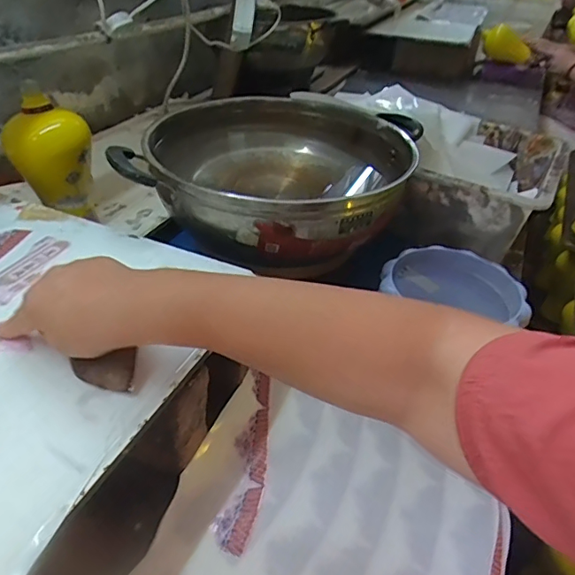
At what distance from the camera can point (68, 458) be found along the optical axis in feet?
1.093

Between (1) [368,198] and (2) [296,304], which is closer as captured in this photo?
(2) [296,304]

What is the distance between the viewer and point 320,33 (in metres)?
1.143

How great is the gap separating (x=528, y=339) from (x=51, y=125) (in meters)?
0.591

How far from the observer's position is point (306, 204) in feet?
1.615

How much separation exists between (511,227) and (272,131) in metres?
0.373

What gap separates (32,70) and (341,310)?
856 mm

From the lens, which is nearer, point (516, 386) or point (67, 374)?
point (516, 386)

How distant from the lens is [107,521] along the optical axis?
41.4 cm

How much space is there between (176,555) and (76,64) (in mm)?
916

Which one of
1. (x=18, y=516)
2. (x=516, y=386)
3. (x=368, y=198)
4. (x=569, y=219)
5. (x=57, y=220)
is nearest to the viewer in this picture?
(x=516, y=386)

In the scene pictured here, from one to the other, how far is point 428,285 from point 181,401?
1.114 feet

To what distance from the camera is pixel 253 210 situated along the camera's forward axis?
503mm

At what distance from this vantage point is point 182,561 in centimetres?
41.0

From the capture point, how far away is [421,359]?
30.1cm

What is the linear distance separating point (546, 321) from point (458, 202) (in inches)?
24.13

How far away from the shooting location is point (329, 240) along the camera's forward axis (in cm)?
53.8

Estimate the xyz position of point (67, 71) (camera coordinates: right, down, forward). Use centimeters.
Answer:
(-42.3, -41.6, 95.5)

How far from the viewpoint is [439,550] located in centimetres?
43.1

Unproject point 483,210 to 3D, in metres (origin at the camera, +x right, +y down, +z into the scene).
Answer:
(0.282, -0.110, 0.713)

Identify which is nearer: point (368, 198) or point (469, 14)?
point (368, 198)

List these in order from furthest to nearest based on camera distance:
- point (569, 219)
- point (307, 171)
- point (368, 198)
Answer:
point (569, 219) > point (307, 171) > point (368, 198)

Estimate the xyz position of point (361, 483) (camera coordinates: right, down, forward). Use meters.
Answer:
(0.071, 0.189, 0.479)
